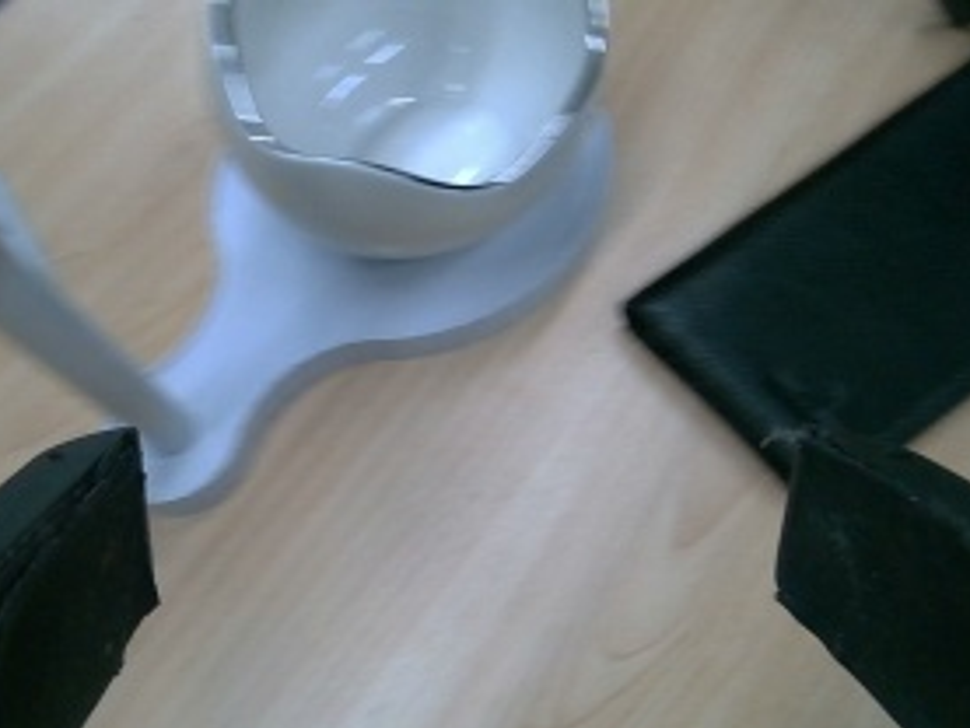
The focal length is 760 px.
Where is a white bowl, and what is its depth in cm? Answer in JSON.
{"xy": [404, 103], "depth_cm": 32.2}
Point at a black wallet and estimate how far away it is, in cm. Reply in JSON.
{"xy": [880, 288], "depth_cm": 25.2}
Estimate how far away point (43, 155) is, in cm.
38.4
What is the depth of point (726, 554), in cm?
24.3
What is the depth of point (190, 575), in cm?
27.7
